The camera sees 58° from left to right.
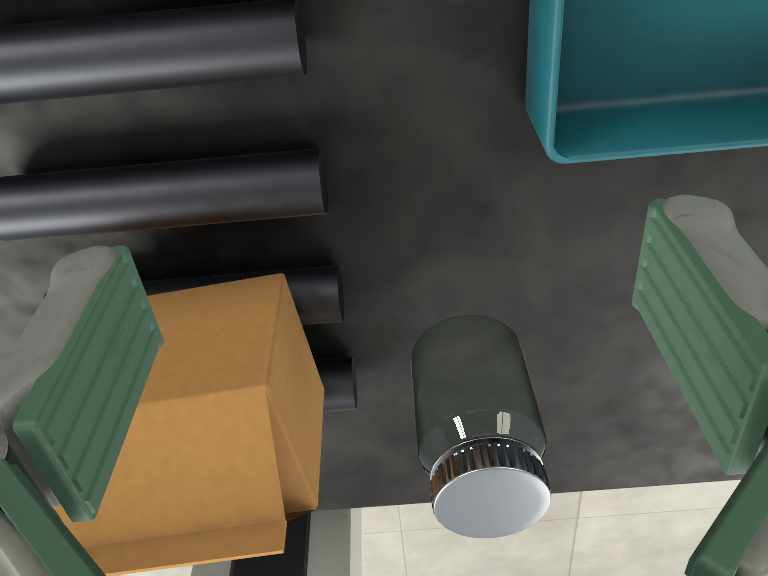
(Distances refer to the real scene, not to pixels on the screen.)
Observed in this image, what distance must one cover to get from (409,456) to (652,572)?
6.524 feet

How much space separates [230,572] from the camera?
1.133 metres

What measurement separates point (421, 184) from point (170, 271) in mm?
150

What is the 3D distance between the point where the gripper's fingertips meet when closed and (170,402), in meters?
0.187

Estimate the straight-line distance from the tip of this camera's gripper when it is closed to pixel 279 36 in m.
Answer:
0.181

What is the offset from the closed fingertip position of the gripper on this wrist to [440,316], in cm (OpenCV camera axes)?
(3.3, 2.0, 28.1)

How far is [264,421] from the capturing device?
287mm

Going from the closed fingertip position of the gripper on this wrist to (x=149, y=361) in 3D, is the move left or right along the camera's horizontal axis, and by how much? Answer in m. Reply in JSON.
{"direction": "left", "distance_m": 0.047}

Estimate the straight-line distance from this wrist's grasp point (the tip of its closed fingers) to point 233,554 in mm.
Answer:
189

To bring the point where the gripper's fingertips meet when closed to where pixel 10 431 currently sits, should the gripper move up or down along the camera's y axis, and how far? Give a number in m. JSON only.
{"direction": "down", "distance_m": 0.024}

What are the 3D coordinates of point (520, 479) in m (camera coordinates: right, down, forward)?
(0.066, 0.093, 0.336)

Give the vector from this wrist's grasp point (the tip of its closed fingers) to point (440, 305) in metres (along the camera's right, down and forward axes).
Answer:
(0.032, 0.014, 0.276)

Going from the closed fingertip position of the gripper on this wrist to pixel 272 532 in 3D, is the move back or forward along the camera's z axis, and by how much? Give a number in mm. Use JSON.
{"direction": "forward", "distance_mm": 146}

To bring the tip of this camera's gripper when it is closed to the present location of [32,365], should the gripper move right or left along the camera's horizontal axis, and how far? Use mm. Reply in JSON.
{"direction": "left", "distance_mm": 54}

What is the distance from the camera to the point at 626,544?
6.712 feet

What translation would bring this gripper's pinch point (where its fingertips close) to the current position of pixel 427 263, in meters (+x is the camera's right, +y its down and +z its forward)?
(0.023, -0.011, 0.257)

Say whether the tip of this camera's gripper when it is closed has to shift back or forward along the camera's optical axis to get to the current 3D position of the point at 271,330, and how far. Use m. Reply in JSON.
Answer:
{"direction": "forward", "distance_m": 0.179}

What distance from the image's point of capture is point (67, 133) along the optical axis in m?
0.339

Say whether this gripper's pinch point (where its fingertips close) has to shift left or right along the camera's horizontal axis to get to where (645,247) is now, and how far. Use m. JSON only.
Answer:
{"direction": "right", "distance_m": 0.048}
